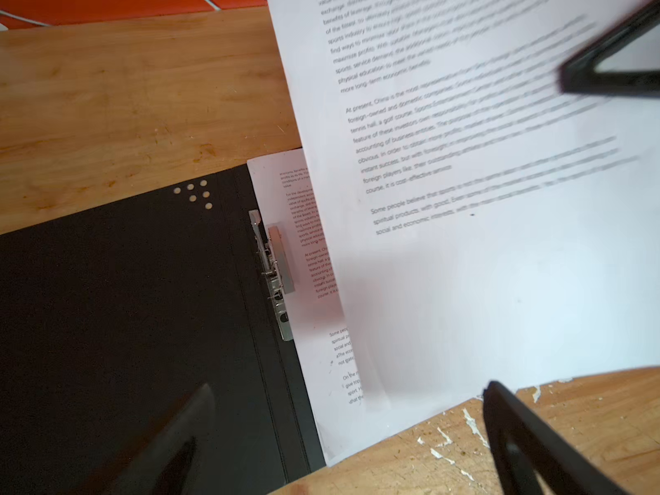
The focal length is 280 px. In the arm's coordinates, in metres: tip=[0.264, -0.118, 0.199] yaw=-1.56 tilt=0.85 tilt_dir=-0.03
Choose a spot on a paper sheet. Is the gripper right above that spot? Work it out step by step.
Paper sheet: at (527, 215)
Where the gripper would land: (331, 374)
Gap right in the image ≈ 0.106 m
Gap up in the image ≈ 0.081 m
Image right, in the arm's axes = (cos(yaw), sin(yaw)) = (cos(-1.56), sin(-1.56)) = (0.011, -1.000)
Image up, in the arm's axes = (-sin(yaw), cos(yaw)) = (1.000, 0.011)
Move = gap right * image right + gap up * image up = 0.106 * (0.011, -1.000) + 0.081 * (1.000, 0.011) = (0.082, -0.105) m
New position = tip + move = (0.264, -0.118) + (0.082, -0.105) = (0.346, -0.223) m
Length of the move = sqrt(0.082^2 + (-0.105)^2) = 0.133 m
Lined up (within 0.02 m)? 0.133 >= 0.02, so no
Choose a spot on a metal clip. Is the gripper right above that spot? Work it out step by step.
Metal clip: at (274, 263)
Where the gripper would land: (331, 374)
Gap right in the image ≈ -0.062 m
Gap up in the image ≈ 0.104 m
Image right, in the arm's axes = (cos(yaw), sin(yaw)) = (cos(-1.56), sin(-1.56)) = (0.011, -1.000)
Image up, in the arm's axes = (-sin(yaw), cos(yaw)) = (1.000, 0.011)
Move = gap right * image right + gap up * image up = -0.062 * (0.011, -1.000) + 0.104 * (1.000, 0.011) = (0.103, 0.063) m
New position = tip + move = (0.264, -0.118) + (0.103, 0.063) = (0.367, -0.055) m
Length of the move = sqrt(0.103^2 + 0.063^2) = 0.121 m
Lined up (within 0.02 m)? 0.121 >= 0.02, so no
